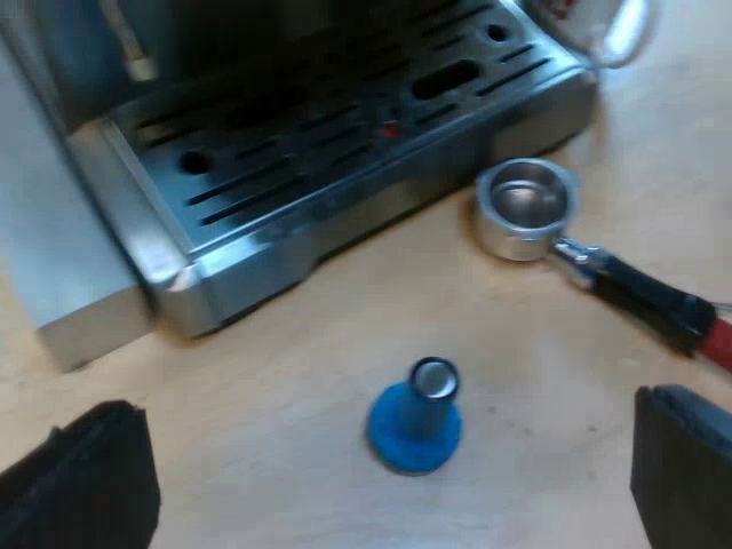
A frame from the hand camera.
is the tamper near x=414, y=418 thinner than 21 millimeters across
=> No
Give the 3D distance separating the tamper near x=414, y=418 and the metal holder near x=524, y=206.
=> 174 millimeters
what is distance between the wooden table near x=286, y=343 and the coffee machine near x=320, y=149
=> 114 millimeters
